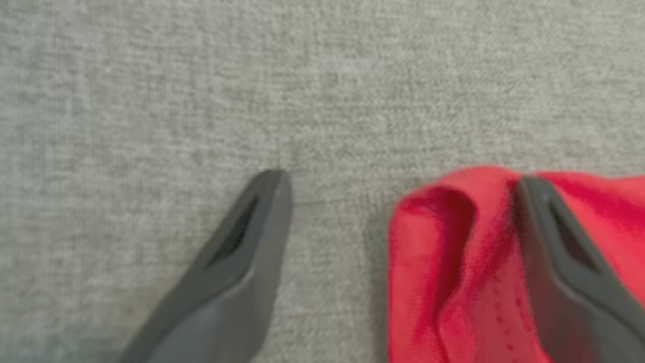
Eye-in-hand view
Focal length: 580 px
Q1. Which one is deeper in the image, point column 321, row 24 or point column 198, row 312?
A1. point column 321, row 24

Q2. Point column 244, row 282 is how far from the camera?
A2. 7.6 cm

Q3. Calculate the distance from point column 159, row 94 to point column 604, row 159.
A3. 8.6 cm

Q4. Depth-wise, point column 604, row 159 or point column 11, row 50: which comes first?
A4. point column 11, row 50

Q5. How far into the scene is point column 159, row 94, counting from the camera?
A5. 9.0 cm

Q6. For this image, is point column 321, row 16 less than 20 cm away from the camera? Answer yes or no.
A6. yes

